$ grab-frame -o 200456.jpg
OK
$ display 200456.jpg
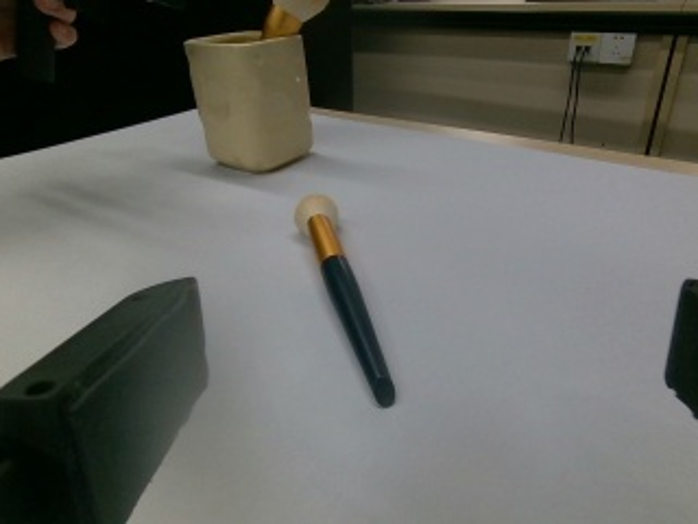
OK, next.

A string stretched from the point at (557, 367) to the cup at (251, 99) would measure 31.7 centimeters.
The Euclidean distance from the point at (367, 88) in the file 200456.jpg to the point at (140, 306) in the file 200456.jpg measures 181.8 centimeters.
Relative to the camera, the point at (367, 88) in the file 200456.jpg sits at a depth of 177.1 centimeters.
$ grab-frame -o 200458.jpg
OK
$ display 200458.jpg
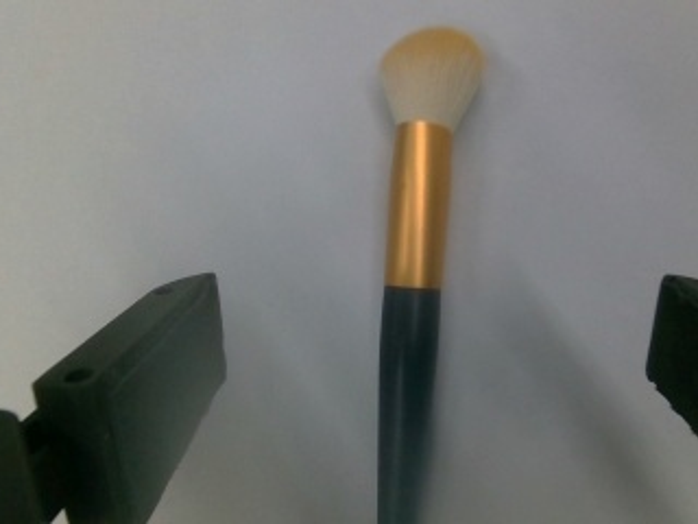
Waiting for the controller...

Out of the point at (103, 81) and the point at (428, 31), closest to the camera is the point at (428, 31).
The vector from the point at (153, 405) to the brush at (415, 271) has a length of 7.7 centimeters.
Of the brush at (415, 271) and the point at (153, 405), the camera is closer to the point at (153, 405).
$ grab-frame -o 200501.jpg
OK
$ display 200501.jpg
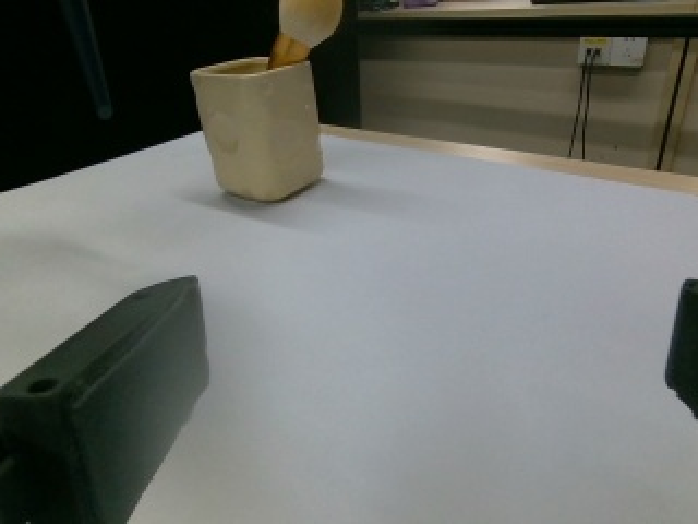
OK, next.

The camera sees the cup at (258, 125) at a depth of 38.4 centimeters.
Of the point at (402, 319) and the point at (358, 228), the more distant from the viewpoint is the point at (358, 228).
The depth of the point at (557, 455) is 17.8 centimeters.
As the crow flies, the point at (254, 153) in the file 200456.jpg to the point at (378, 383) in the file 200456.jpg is 28.7 centimeters.
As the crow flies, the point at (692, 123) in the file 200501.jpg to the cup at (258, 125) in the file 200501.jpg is 133.8 centimeters.
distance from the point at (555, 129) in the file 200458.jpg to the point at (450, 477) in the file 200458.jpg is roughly 11.2 centimeters
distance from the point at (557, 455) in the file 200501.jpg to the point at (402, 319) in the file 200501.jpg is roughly 10.8 centimeters
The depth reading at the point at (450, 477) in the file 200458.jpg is 14.0 centimeters.
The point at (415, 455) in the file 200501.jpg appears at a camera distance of 18.7 centimeters.
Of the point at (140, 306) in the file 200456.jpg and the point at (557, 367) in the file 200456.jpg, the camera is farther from the point at (557, 367) in the file 200456.jpg.
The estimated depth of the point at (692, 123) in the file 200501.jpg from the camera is 121.3 centimeters.
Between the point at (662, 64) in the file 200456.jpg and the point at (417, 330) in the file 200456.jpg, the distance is 138.0 centimeters.
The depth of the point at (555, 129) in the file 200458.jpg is 14.4 centimeters.
